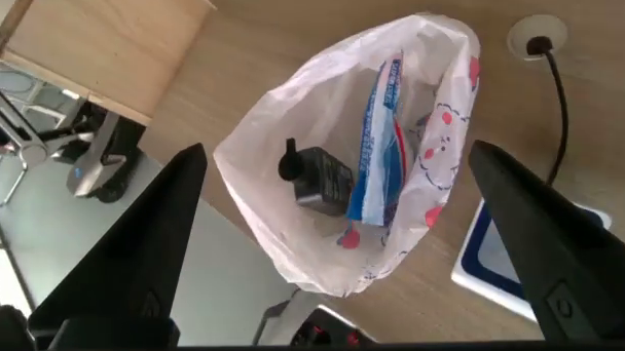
| point (419, 228) depth estimate | 32.9 cm |
| range to the bag at (289, 224) | 43.4 cm |
| point (184, 91) vs point (470, 57) nearer | point (470, 57) |
| depth to point (250, 10) | 64.8 cm |
